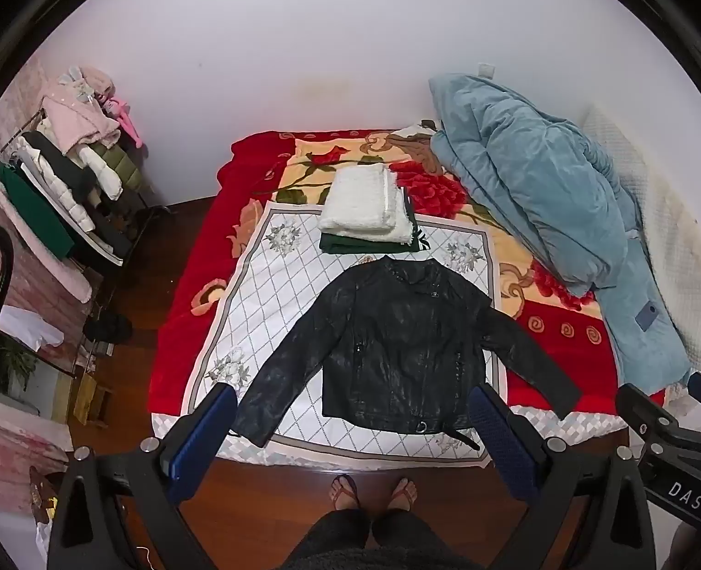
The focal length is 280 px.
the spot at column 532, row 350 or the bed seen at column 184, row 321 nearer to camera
The spot at column 532, row 350.
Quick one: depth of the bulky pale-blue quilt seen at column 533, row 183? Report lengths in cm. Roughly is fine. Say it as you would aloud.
Sixty-nine centimetres.
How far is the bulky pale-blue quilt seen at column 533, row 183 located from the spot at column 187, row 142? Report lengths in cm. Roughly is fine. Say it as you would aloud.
One hundred seventy-five centimetres.
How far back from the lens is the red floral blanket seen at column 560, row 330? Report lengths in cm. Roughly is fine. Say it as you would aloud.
Sixty-eight centimetres.
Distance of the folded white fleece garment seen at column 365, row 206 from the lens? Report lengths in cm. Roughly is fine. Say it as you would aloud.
Seventy-nine centimetres.
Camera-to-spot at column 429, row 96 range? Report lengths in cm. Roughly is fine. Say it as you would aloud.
One hundred twelve centimetres.
